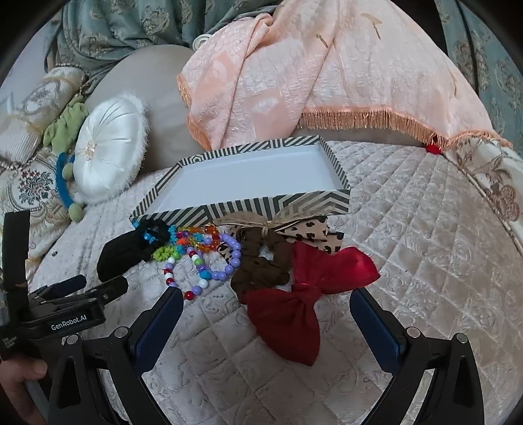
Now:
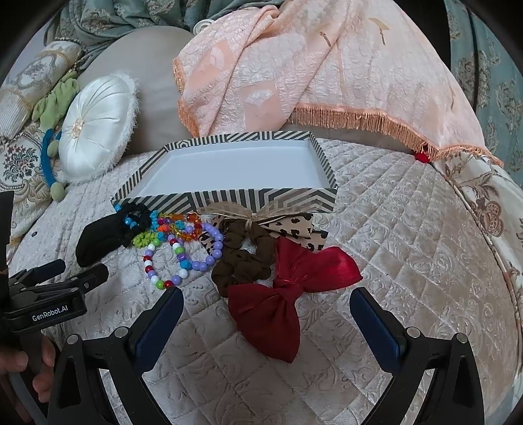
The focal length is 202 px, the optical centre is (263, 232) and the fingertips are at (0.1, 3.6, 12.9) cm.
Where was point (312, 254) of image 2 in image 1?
[328, 256]
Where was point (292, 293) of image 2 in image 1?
[310, 296]
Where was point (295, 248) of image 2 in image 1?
[312, 252]
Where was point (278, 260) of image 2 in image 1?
[296, 264]
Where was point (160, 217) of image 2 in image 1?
[178, 231]
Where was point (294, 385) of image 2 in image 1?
[315, 388]
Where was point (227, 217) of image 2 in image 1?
[243, 226]
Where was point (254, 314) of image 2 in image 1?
[272, 318]
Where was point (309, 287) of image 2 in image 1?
[327, 289]
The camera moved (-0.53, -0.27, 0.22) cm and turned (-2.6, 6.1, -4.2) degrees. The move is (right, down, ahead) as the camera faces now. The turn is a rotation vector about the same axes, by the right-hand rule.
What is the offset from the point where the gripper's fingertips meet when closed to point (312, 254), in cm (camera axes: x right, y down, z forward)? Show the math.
In image 1: (328, 256)
Lens distortion: small
Without the rotation = (328, 256) rotated by (2.6, -6.1, 4.2) degrees = (303, 250)
Disparity in x = 303 − 312 = -9 px, too small to triangulate
Depth ≈ 17.2 cm
Right of the camera = (x − centre x) × depth / focal length = (312 − 263) × 17.2 / 202 = 4.2 cm
Down from the camera = (y − centre y) × depth / focal length = (254 − 232) × 17.2 / 202 = 1.9 cm
From the fingertips = (right, down, depth) − fingertips = (4.2, 1.9, 17.2) − (0.1, 3.6, 12.9) = (4.1, -1.7, 4.3) cm
Between the fingers? no
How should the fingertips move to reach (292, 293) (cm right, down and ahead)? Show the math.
In image 1: (310, 296)
Lens distortion: small
Without the rotation = (310, 296) rotated by (2.6, -6.1, 4.2) degrees = (283, 287)
Disparity in x = 283 − 292 = -9 px, too small to triangulate
Depth ≈ 14.6 cm
Right of the camera ≈ 2.2 cm
Down from the camera ≈ 4.6 cm
From the fingertips = (right, down, depth) − fingertips = (2.2, 4.6, 14.6) − (0.1, 3.6, 12.9) = (2.1, 1.0, 1.7) cm
Between the fingers? maybe
